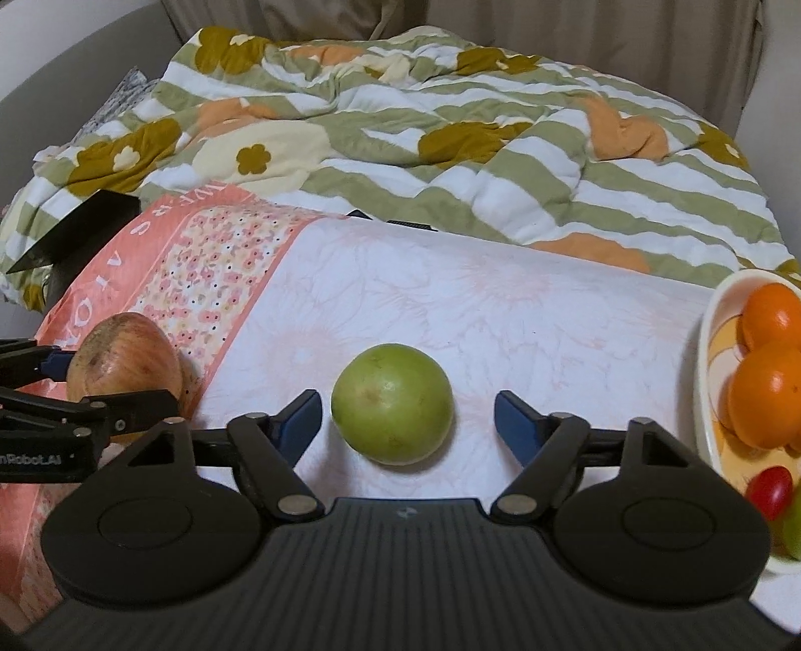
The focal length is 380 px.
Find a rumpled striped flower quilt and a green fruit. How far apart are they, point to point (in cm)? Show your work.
Rumpled striped flower quilt: pixel (450, 149), depth: about 57.5 cm
Green fruit: pixel (393, 403), depth: about 13.7 cm
Offset in the image plane: about 30.6 cm
Depth offset = 57.5 - 13.7 = 43.8 cm
Total distance = sqrt(offset in the image plane^2 + depth offset^2) = sqrt(30.6^2 + 43.8^2) = 53.4 cm
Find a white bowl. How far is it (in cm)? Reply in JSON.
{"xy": [713, 350], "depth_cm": 17.0}
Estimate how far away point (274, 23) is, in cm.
96.5
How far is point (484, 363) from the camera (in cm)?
18.9
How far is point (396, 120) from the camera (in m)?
0.637
